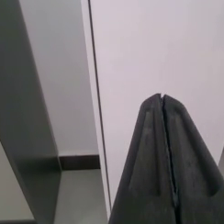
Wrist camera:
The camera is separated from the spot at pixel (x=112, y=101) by 0.509 m.
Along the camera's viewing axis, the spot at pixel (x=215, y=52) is 0.449 m out.
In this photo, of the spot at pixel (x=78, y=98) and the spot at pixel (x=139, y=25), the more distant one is the spot at pixel (x=78, y=98).
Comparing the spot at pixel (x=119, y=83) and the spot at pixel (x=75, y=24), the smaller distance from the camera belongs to the spot at pixel (x=119, y=83).
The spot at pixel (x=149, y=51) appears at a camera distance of 0.447 m.
